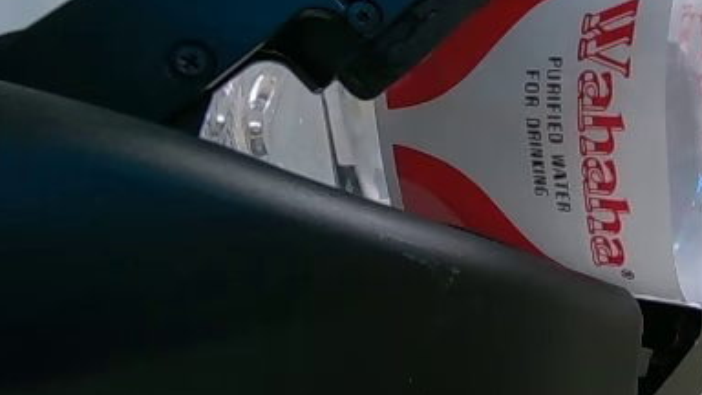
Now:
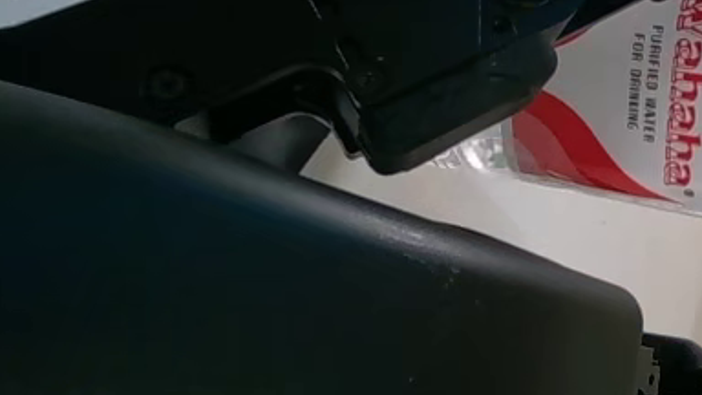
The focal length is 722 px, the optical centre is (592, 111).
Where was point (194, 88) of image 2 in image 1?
on the gripper
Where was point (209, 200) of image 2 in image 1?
on the gripper
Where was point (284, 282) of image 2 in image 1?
on the gripper
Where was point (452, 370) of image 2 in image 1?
on the gripper
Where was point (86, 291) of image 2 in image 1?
on the gripper
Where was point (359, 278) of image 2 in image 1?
on the gripper
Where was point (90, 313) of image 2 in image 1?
on the gripper
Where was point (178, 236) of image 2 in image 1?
on the gripper
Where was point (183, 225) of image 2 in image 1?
on the gripper
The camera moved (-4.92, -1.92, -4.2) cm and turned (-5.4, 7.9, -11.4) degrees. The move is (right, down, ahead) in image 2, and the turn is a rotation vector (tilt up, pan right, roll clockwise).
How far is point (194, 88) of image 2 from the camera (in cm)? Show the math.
Match in image 1: it moves with the camera, so can't triangulate
Estimated depth ≈ 6.9 cm
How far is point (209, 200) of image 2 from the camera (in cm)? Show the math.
Match in image 1: it moves with the camera, so can't triangulate
Estimated depth ≈ 5.4 cm
